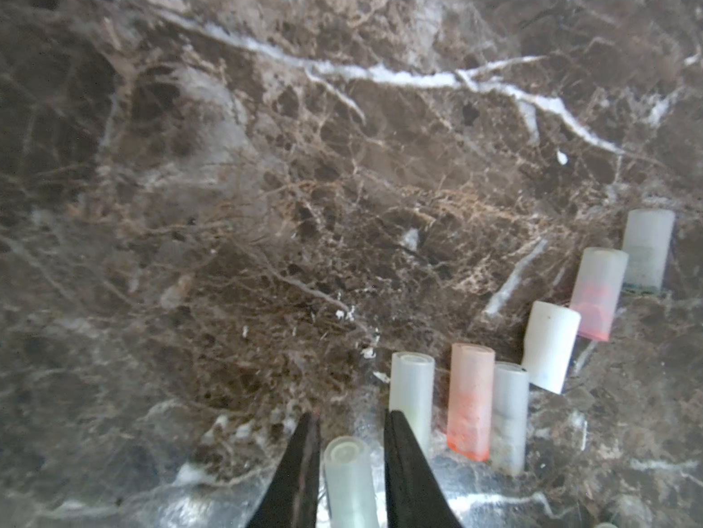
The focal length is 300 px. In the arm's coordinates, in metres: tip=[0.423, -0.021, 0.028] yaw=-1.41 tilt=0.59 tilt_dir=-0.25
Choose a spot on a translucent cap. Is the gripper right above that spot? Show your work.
Translucent cap: pixel (346, 478)
Where the gripper would land: (341, 408)
Gap right in the picture ~ 0.001 m
Gap up in the picture ~ -0.019 m
Picture right, in the arm's axes = (cos(yaw), sin(yaw)) = (cos(-1.41), sin(-1.41)) = (0.160, -0.987)
Picture up, in the arm's axes = (-sin(yaw), cos(yaw)) = (0.987, 0.160)
Move = gap right * picture right + gap up * picture up = 0.001 * (0.160, -0.987) + (-0.019) * (0.987, 0.160) = (-0.019, -0.004) m
Target = tip + move = (0.423, -0.021) + (-0.019, -0.004) = (0.404, -0.025) m
Distance to move = sqrt((-0.019)**2 + (-0.004)**2) = 0.019 m
Lined up (within 0.02 m)? 0.019 < 0.02, so yes
